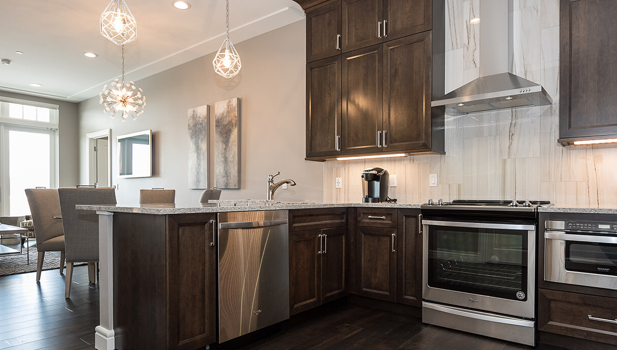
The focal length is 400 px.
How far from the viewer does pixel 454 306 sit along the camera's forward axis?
110 inches

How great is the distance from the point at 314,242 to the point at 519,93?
1780mm

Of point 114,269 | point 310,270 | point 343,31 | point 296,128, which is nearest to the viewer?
point 114,269

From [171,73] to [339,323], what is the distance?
4.75 meters

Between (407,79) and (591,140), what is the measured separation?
1.39 meters

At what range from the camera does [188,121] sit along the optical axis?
18.9 ft

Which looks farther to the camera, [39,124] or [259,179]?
[39,124]

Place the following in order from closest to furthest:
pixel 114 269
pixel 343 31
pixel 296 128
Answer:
pixel 114 269
pixel 343 31
pixel 296 128

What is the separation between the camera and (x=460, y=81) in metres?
3.34

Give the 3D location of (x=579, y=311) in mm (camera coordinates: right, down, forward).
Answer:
(1641, 825, 2370)

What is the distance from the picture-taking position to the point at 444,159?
3.42m

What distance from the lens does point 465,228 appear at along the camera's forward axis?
2767mm

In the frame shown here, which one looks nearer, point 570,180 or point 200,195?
point 570,180

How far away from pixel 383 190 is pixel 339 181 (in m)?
0.64

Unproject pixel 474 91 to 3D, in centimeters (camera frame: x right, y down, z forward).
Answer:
(121, -61, 290)

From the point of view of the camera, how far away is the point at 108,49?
5.63m

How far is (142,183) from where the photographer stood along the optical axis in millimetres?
6649

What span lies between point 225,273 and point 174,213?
502 millimetres

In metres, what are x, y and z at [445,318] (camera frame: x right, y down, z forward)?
(0.98, 1.03, 2.84)

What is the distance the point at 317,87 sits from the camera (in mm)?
3910

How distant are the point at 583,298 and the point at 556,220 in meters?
0.48

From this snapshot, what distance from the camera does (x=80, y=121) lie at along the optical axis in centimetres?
857

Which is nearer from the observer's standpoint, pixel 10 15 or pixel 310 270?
pixel 310 270
